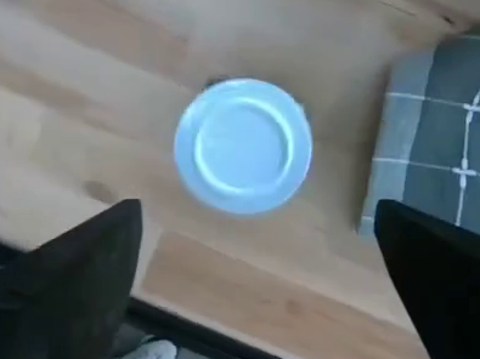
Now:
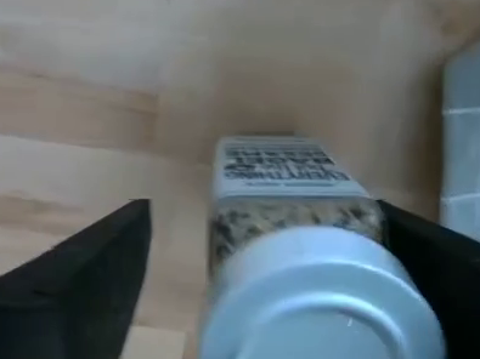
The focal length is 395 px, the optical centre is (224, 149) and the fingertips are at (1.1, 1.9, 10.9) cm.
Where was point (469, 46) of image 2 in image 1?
[414, 51]
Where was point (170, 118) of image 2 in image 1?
[195, 58]
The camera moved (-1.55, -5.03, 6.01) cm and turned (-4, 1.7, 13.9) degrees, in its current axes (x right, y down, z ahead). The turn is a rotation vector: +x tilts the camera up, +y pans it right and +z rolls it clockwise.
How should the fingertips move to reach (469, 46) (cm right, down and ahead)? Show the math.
In image 1: (414, 51)
Lens distortion: small
With the camera's turn undone = (414, 51) rotated by (4, -1.7, -13.9) degrees = (372, -19)
Disparity in x = 372 - 469 = -97 px
Pixels from centre = 372 - 224 = 148 px
Depth = (focal length × move right - pixels from centre × move ahead) / disparity = (395 × (-1.55) - 148 × 6.01) / (-97) = (-612.25 - 889.48) / (-97) = -1501.73 / (-97) = 15.5 cm
Right of the camera = (x - centre x) × depth / focal length = (469 - 224) × 15.5 / 395 = 9.6 cm
Down from the camera = (y - centre y) × depth / focal length = (46 - 149) × 15.5 / 395 = -4.0 cm
Offset = (right, down, depth) - fingertips = (9.6, -4.0, 15.5) - (1.1, 1.9, 10.9) = (8.5, -5.9, 4.6) cm
If I closed now, would that point be between the fingertips? no
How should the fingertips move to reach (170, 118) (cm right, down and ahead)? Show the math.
In image 1: (195, 58)
Lens distortion: small
With the camera's turn undone = (195, 58) rotated by (4, -1.7, -13.9) degrees = (158, 40)
Disparity in y = 40 - 118 = -78 px
Pixels from centre = 40 - 149 = -109 px
Depth = (focal length × move down - pixels from centre × move ahead) / disparity = (395 × (-5.03) - (-109) × 6.01) / (-78) = (-1986.85 - (-655.09)) / (-78) = -1331.76 / (-78) = 17.1 cm
Right of the camera = (x - centre x) × depth / focal length = (170 - 224) × 17.1 / 395 = -2.3 cm
Down from the camera = (y - centre y) × depth / focal length = (118 - 149) × 17.1 / 395 = -1.3 cm
Offset = (right, down, depth) - fingertips = (-2.3, -1.3, 17.1) - (1.1, 1.9, 10.9) = (-3.4, -3.2, 6.2) cm
If I closed now, would that point be between the fingertips? no
